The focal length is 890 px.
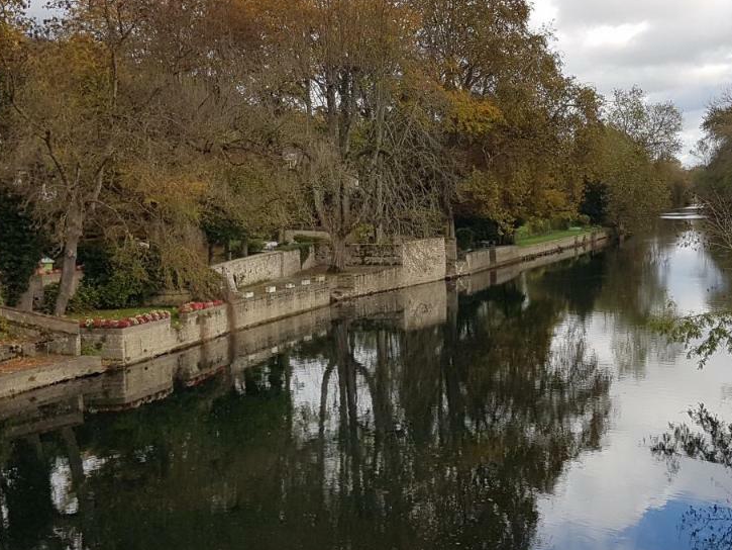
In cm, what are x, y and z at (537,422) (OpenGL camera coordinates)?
(389, -333, -1982)

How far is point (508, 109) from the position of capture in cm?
4466

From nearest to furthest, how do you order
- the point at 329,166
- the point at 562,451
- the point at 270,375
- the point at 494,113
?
the point at 562,451
the point at 270,375
the point at 329,166
the point at 494,113

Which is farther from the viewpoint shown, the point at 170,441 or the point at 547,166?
the point at 547,166

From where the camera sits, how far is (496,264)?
54.3 meters

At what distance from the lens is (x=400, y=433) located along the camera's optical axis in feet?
63.9

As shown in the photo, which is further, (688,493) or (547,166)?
(547,166)

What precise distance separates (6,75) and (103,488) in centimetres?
1371

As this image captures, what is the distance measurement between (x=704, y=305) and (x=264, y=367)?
17.2 meters

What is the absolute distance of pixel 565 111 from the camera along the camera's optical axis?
46602mm

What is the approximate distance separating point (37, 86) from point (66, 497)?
1280 cm

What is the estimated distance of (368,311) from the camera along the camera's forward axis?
36.8 meters

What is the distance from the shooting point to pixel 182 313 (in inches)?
1131

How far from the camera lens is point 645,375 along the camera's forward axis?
2368cm

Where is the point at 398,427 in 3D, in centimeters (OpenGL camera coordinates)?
(74, -344, -2001)

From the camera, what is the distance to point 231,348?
29.3 meters

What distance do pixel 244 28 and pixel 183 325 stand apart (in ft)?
61.9

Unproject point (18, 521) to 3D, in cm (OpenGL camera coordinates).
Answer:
(-564, -401, -1488)

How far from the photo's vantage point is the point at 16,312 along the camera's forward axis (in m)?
24.7

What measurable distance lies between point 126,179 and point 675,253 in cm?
4429

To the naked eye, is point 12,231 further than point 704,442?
Yes

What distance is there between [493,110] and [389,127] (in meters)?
6.88

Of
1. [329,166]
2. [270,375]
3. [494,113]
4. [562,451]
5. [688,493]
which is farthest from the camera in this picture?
[494,113]
